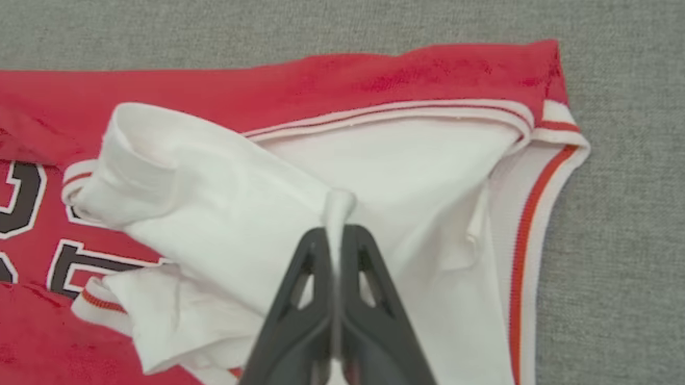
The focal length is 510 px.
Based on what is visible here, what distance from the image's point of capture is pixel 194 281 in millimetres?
170

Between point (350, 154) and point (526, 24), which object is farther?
point (526, 24)

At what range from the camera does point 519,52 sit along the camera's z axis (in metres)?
0.18

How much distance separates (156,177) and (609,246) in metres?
0.14

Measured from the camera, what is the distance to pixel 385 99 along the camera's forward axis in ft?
0.60

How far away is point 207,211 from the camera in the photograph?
151 millimetres

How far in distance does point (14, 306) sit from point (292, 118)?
0.14 m

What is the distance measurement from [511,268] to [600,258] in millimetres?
28

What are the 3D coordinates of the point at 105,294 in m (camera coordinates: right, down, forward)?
(-0.089, 0.039, 0.189)

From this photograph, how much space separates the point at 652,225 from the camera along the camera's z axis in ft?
0.55

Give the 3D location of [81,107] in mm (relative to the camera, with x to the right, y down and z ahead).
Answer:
(-121, -39, 233)

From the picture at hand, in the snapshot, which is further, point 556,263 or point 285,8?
point 285,8

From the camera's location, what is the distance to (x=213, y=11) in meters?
0.24

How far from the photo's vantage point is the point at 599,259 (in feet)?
0.55

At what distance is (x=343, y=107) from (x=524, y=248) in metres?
0.08

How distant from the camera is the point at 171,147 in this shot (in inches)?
6.03

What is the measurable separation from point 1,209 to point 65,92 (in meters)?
0.06

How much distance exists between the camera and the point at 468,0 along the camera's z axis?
21.1 cm

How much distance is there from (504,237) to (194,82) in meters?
0.14

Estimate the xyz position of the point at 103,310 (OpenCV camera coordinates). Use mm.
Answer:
(-92, 46, 193)

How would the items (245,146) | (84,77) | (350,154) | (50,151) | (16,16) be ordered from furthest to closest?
(16,16) > (84,77) > (50,151) > (350,154) > (245,146)

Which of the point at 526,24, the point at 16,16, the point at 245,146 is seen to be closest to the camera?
the point at 245,146

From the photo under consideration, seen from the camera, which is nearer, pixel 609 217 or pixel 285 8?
pixel 609 217
